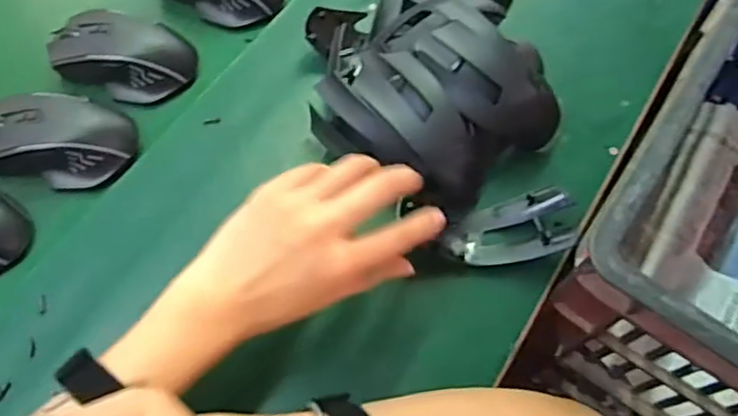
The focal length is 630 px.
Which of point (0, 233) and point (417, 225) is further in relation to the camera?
point (0, 233)

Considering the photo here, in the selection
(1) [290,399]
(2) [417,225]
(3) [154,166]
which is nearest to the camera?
(2) [417,225]

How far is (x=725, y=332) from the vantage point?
374 millimetres

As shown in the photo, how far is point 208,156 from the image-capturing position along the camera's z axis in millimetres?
465

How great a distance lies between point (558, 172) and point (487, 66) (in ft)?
0.323

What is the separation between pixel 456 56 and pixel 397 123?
69 mm

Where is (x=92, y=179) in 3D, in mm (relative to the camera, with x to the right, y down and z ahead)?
(-207, -21, 447)

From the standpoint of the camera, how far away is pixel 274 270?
12.74 inches

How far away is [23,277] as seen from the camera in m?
0.409

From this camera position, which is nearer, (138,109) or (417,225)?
(417,225)

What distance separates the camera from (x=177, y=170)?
46.0cm

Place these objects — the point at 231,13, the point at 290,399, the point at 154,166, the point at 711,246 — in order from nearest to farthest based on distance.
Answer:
the point at 290,399 → the point at 154,166 → the point at 231,13 → the point at 711,246

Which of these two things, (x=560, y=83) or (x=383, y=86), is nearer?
(x=383, y=86)

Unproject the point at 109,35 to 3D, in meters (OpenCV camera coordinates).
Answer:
(-0.204, -0.135, 0.469)

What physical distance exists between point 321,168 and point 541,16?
0.318m

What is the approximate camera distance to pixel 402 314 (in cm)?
42.5

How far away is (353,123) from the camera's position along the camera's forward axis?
44.1 cm

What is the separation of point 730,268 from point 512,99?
377mm

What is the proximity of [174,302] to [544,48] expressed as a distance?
39.3 centimetres

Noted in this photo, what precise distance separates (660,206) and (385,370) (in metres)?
0.414

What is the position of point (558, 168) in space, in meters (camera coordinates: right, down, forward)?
(0.139, -0.030, 0.488)

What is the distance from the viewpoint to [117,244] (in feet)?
1.411

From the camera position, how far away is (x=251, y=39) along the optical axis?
1.761 ft
